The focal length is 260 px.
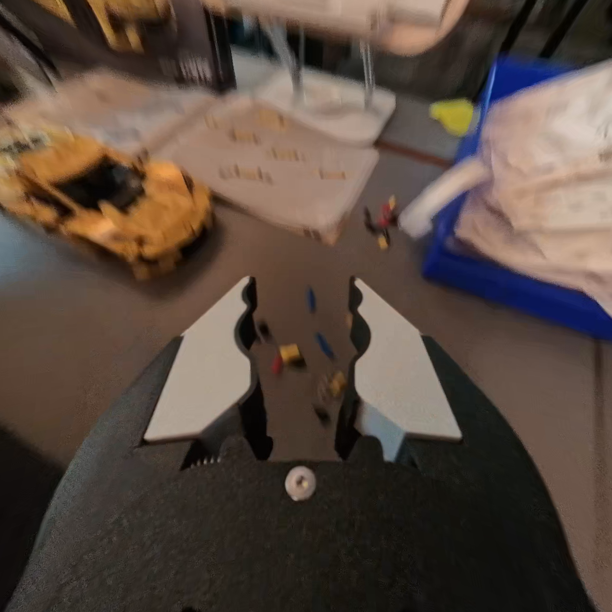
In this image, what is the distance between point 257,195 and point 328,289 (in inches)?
6.29

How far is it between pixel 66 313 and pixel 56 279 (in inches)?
1.81

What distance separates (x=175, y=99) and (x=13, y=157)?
24.3cm

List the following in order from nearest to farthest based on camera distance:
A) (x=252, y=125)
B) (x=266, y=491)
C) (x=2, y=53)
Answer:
1. (x=266, y=491)
2. (x=2, y=53)
3. (x=252, y=125)

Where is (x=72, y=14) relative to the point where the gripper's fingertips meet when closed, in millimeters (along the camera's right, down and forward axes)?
(-376, -454, 261)

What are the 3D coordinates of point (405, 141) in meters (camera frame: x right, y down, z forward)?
(0.154, -0.254, 0.398)

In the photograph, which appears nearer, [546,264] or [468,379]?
[468,379]

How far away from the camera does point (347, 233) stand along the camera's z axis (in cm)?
30.4

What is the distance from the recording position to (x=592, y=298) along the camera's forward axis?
20.9cm

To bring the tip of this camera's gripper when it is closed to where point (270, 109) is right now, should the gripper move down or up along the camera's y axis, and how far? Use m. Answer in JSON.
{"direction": "up", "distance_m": 0.282}

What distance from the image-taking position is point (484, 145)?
28.6 centimetres

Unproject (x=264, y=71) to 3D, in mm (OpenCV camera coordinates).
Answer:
(-80, -449, 493)

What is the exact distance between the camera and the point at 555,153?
242mm

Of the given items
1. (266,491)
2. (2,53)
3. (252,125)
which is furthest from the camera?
(252,125)

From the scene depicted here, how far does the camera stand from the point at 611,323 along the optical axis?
20.8cm

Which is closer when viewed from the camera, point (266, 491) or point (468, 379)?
point (266, 491)

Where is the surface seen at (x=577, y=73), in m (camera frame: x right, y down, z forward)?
(0.307, -0.263, 0.290)

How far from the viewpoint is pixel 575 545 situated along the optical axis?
17.8cm

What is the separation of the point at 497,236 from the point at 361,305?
0.211 m

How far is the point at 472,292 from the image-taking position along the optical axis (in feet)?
0.826

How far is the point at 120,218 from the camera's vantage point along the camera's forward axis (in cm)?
24.6

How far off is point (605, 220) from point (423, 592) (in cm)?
27.4

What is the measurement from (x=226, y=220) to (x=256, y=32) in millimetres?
2322

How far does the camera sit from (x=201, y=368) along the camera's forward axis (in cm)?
7.9

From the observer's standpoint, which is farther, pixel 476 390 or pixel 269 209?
pixel 269 209

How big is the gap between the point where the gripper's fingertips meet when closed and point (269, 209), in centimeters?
19.8

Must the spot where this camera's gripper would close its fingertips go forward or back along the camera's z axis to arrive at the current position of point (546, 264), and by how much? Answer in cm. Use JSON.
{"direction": "forward", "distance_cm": 6.1}
